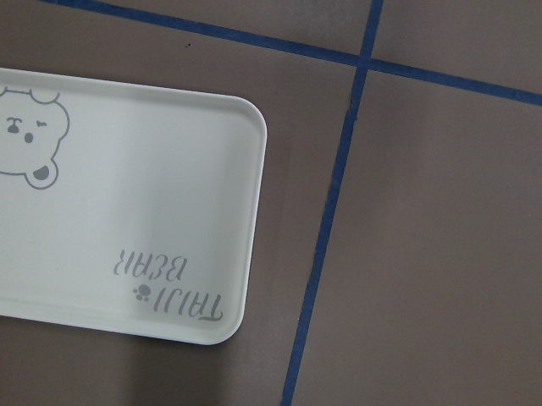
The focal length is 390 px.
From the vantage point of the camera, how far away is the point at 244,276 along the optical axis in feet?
1.174

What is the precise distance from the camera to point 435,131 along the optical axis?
35.4 cm

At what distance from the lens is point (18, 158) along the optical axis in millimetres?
362

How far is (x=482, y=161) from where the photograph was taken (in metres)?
0.354

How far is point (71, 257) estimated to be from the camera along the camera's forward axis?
1.189 feet

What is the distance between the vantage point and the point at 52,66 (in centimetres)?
36.1

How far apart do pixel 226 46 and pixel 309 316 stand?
0.259 meters

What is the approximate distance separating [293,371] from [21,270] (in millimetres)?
269

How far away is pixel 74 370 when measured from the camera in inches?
14.37

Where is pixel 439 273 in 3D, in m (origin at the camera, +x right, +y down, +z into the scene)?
(0.152, 0.066, 0.356)

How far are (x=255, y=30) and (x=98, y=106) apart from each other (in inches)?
6.29

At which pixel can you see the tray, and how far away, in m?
(128, 212), 0.361 m

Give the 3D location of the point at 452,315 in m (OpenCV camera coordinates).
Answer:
(0.165, 0.104, 0.357)

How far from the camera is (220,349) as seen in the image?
361 millimetres

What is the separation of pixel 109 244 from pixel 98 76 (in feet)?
0.511
